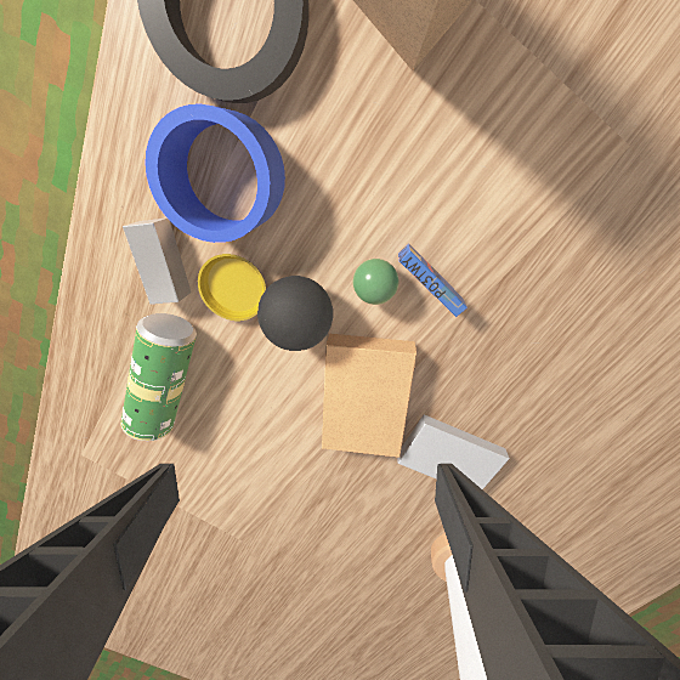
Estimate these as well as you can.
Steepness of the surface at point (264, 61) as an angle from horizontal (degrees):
0
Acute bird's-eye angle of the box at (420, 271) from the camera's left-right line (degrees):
42
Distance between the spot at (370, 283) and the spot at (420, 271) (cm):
4
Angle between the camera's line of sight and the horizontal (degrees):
63
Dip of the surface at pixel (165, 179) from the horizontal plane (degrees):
89
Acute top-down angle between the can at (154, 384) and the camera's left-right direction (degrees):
68
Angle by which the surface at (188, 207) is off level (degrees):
90
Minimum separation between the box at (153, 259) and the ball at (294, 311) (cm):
8
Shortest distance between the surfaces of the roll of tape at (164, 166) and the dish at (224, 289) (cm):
2
